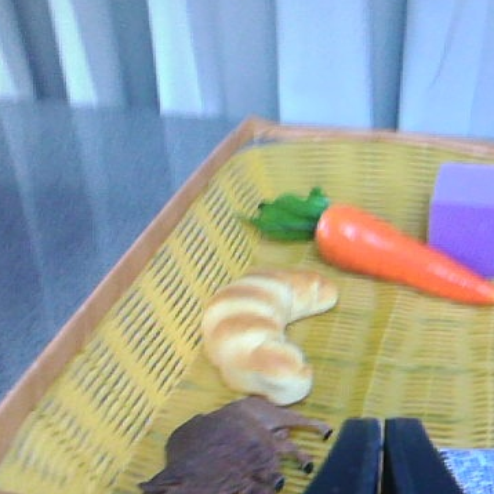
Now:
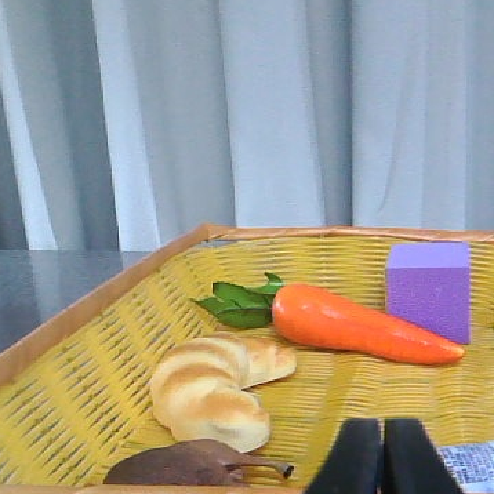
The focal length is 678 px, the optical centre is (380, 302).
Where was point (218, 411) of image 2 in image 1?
[266, 366]
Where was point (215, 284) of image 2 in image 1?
[261, 205]
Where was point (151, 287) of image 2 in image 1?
[199, 210]
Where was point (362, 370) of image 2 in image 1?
[399, 306]
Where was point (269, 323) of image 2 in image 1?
[313, 239]
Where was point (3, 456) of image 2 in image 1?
[75, 424]
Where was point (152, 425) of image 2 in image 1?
[203, 363]
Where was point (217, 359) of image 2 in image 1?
[264, 306]
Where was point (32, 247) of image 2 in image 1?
[74, 104]
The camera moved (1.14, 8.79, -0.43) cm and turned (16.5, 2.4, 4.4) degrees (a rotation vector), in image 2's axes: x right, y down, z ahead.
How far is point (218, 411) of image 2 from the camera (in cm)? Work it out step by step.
Match in image 1: (266, 366)
Lens distortion: small
With the camera's turn undone = (266, 366) rotated by (-16.5, -2.4, -4.4) degrees = (240, 587)
Disparity in y = 587 - 411 = 176 px
Pixels from centre = 587 - 302 = 285 px
Depth = (focal length · move down - pixels from centre · move ahead) / disparity = (678 · 8.79 - 285 · (-0.43)) / 176 = (5959.62 - (-122.55)) / 176 = 6082.17 / 176 = 34.6 cm
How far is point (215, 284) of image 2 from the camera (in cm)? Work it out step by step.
Match in image 1: (261, 205)
Lens distortion: small
With the camera's turn undone = (261, 205) rotated by (-16.5, -2.4, -4.4) degrees = (231, 412)
Disparity in y = 412 - 284 = 128 px
Pixels from centre = 412 - 302 = 110 px
Depth = (focal length · move down - pixels from centre · move ahead) / disparity = (678 · 8.79 - 110 · (-0.43)) / 128 = (5959.62 - (-47.3)) / 128 = 6006.92 / 128 = 46.9 cm
